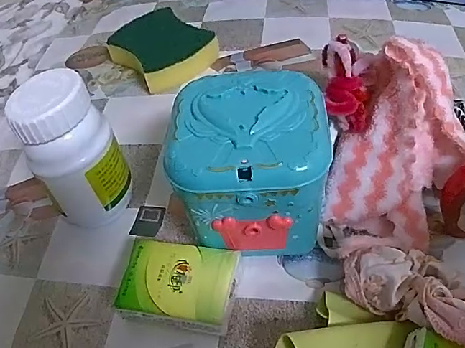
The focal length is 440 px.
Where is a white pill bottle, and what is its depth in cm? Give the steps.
Pixel: (71, 151)
Opposite edges: (30, 169), (113, 130)
Span in the image = √((113 − 30)² + (169 − 130)²) = 92 px
Real span ≈ 5.6 cm
Distance from the camera = focal length × real span / span in the image = 440 × 5.6 / 92 = 26.8 cm
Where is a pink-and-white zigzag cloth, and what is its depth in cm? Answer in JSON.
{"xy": [384, 143], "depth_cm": 23.7}
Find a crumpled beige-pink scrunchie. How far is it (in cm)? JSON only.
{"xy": [419, 295], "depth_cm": 19.5}
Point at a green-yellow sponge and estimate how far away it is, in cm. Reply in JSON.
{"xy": [160, 48], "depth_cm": 36.7}
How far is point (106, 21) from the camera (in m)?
0.473
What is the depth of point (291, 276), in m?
0.259
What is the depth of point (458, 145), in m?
0.227
